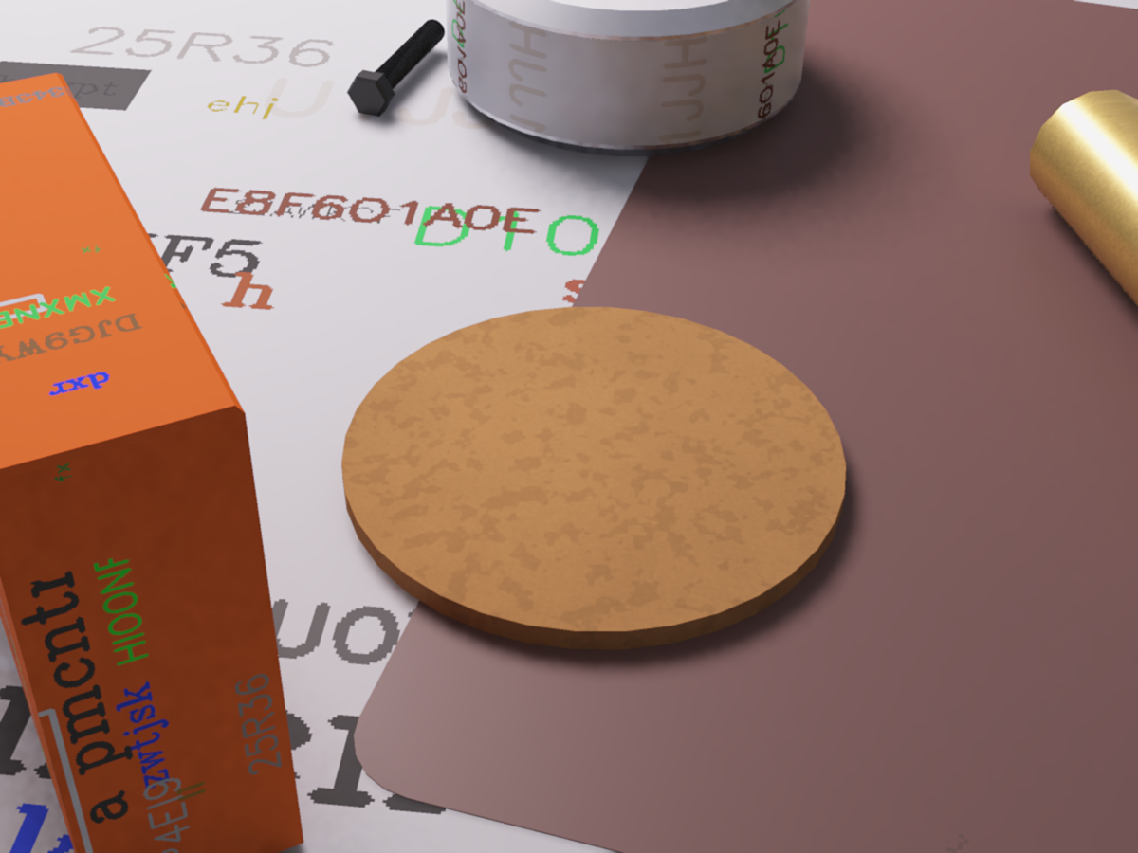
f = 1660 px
please estimate depth for the coaster located at (593, 478)
A. 0.165 m
B. 0.280 m
B.
the bolt located at (394, 70) or point (668, 810) nearer to camera
A. the bolt located at (394, 70)
B. point (668, 810)
B.
How much distance separates the camera from point (677, 845)?
A. 0.226 m
B. 0.058 m
C. 0.115 m
D. 0.029 m
A.
Between point (86, 848) and point (472, 44), which is at greater depth?
A. point (472, 44)
B. point (86, 848)
A.
